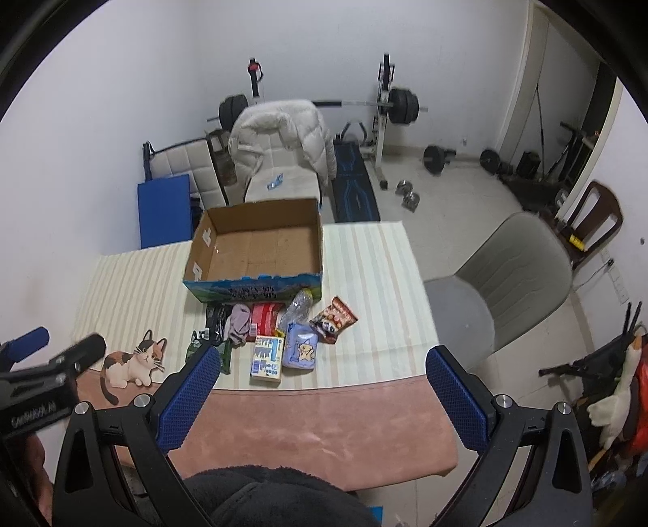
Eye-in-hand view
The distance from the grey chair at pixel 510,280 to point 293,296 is 80.7 cm.
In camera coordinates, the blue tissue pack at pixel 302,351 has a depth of 52.8 cm.
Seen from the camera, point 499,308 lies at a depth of 82.6 cm.
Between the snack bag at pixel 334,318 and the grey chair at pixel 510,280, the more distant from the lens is the grey chair.
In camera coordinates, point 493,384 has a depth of 109.3 cm.
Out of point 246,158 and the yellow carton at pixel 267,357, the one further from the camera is point 246,158.
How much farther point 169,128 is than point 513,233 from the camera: 45.7 cm.
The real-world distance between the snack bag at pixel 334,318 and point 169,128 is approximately 155.7 cm.
